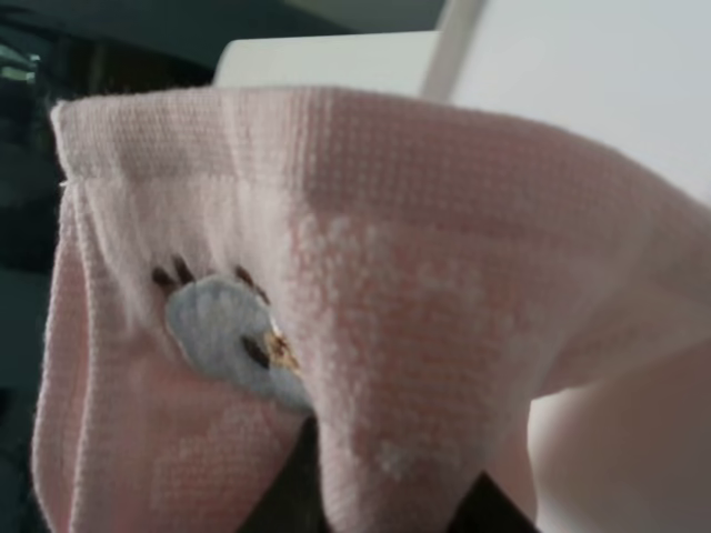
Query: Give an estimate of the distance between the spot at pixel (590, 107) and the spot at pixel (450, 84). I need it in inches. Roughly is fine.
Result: Around 3 inches
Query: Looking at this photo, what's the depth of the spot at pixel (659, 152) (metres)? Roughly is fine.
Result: Around 0.21 metres
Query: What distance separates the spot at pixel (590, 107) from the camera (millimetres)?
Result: Around 242 millimetres
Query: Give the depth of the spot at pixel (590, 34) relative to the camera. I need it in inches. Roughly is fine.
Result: Around 10 inches
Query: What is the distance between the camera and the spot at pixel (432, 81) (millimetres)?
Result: Around 326 millimetres
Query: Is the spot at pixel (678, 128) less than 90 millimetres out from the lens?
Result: No
